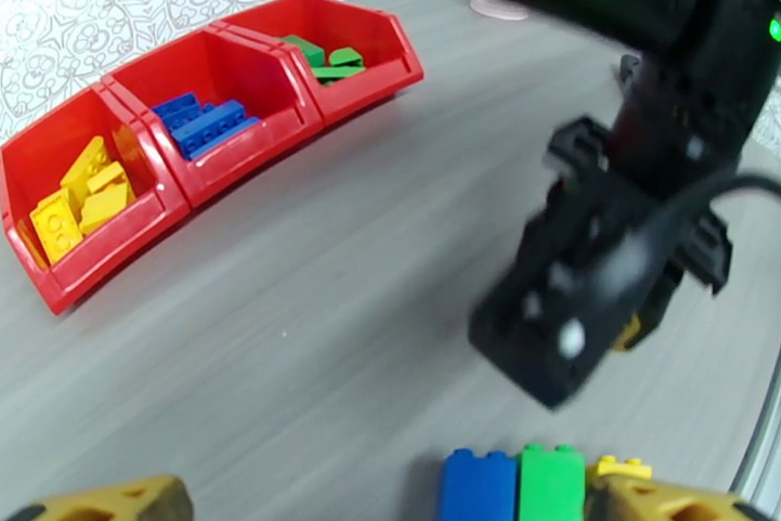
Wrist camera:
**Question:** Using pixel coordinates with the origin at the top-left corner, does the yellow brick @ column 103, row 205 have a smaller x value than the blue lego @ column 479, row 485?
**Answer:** yes

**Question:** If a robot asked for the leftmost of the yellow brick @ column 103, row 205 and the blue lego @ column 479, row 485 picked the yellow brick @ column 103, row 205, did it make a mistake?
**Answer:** no

